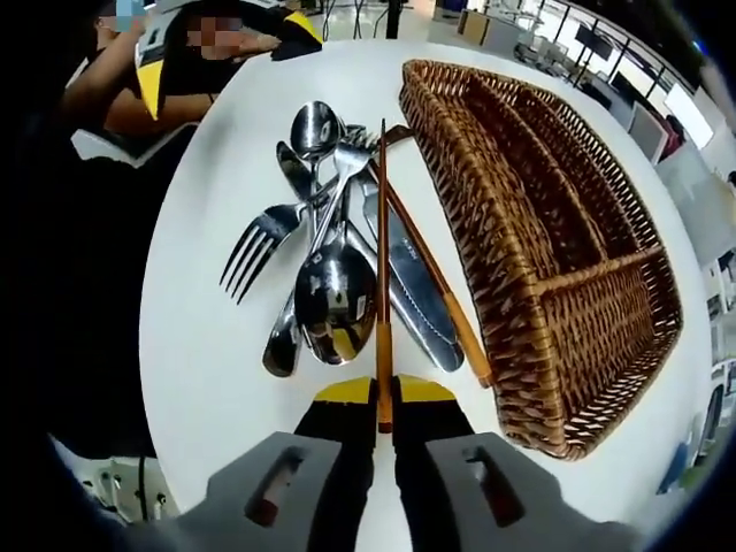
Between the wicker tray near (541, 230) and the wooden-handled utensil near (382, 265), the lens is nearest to the wooden-handled utensil.
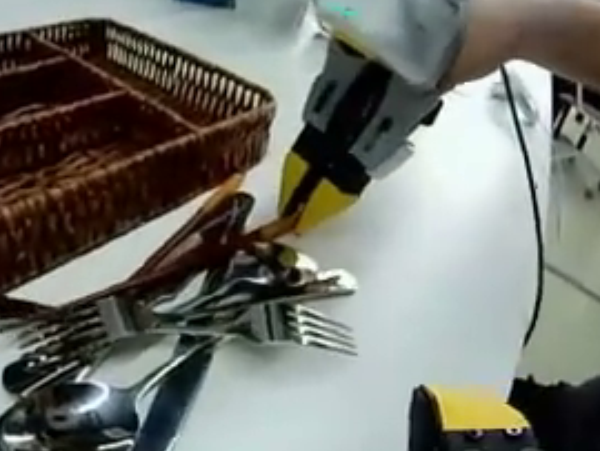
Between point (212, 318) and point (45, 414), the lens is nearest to point (45, 414).
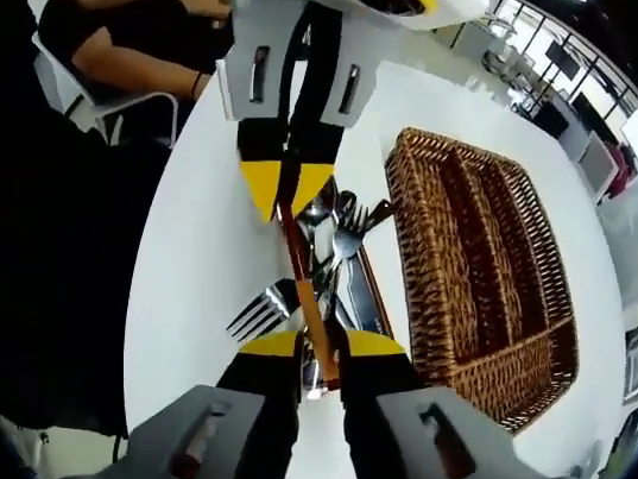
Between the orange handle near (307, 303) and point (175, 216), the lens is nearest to the orange handle near (307, 303).
